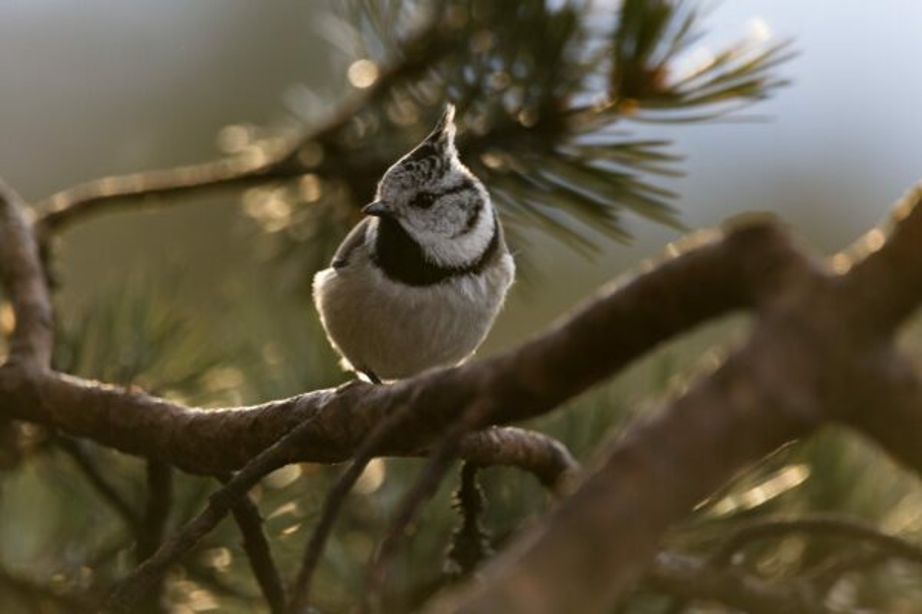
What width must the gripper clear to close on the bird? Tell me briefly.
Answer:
roughly 0.050 m
